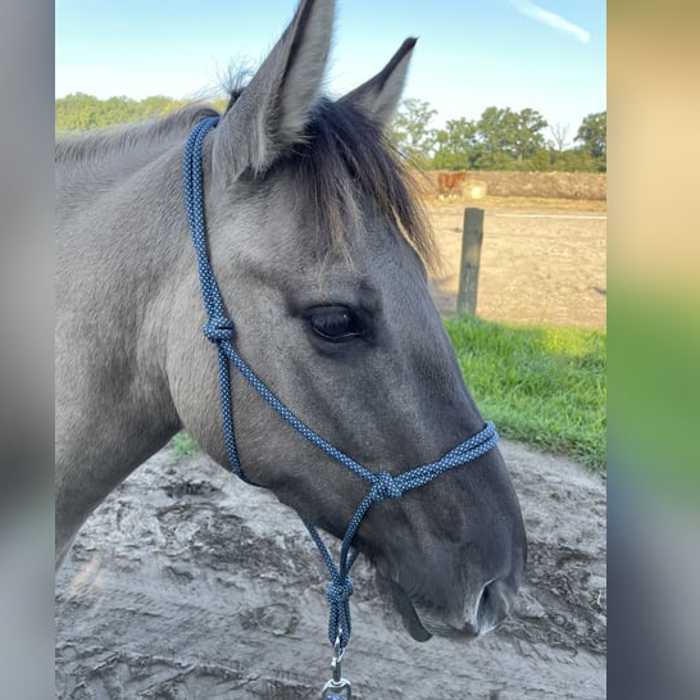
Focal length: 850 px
the braided rope at [230, 354] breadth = 262 mm
the braided rope at [230, 354] depth value = 848 mm
the braided rope at [230, 354] length estimate = 520 mm
